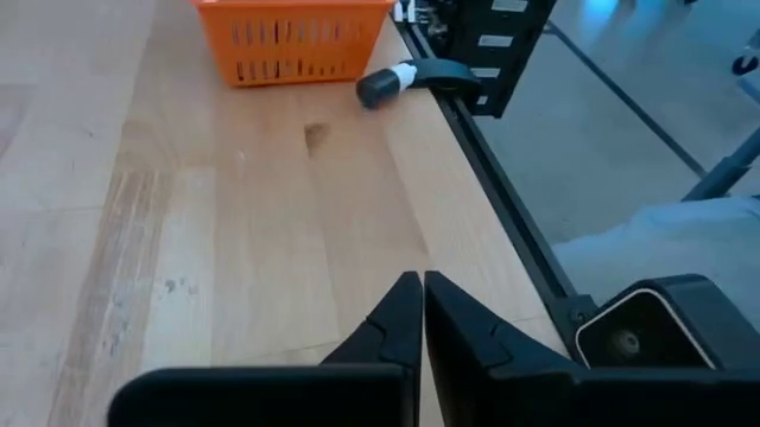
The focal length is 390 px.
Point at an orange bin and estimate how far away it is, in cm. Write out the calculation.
Location: (293, 39)
Edge pixels: (208, 43), (375, 43)
Size in pixels = 375 - 208 = 167 px
Actual size ≈ 9.7 cm
Depth = focal length * actual size / size in pixels = 390 * 9.7 / 167 = 22.7 cm
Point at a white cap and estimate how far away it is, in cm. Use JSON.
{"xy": [406, 75], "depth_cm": 25.8}
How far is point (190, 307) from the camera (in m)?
0.148
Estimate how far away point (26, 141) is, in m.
0.188
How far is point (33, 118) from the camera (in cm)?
19.9
